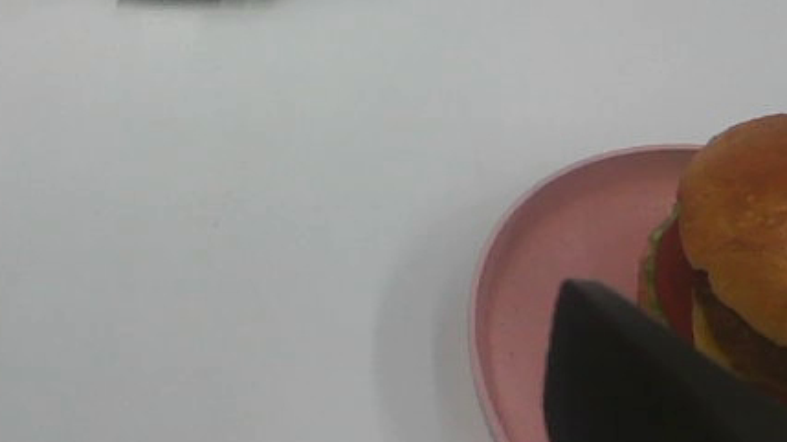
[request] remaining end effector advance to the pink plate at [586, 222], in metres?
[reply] 0.25 metres in the pointing direction.
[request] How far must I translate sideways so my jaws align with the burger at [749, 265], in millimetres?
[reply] About 129 millimetres right, I think.
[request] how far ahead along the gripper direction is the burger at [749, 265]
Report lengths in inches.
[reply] Roughly 5 inches.
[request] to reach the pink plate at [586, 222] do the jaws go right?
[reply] yes
